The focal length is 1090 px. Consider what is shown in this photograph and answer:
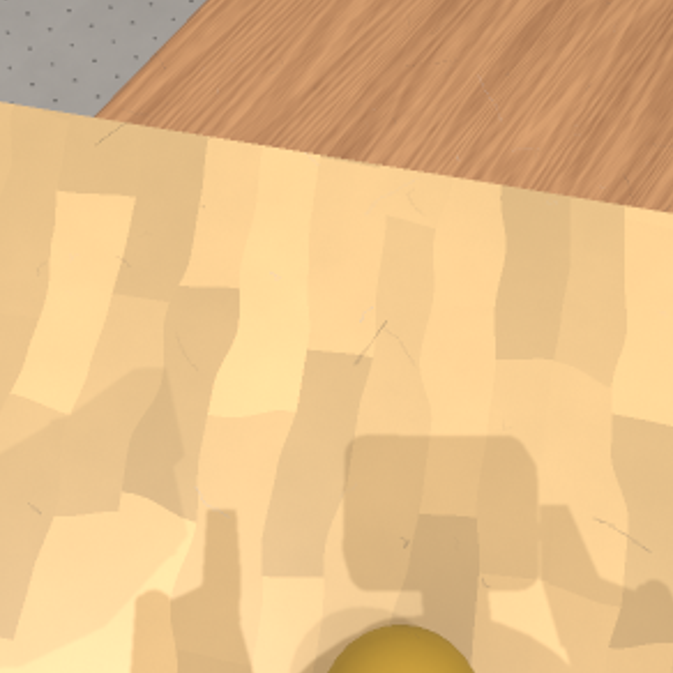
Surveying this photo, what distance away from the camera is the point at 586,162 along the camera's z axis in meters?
0.384

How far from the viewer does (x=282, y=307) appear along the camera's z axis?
35.6 centimetres

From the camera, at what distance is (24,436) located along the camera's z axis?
1.100 feet

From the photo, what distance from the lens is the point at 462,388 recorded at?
352 mm

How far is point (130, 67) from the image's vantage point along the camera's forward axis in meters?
1.245

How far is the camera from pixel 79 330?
0.347 m

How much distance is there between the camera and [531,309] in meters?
0.363

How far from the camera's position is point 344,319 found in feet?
1.169
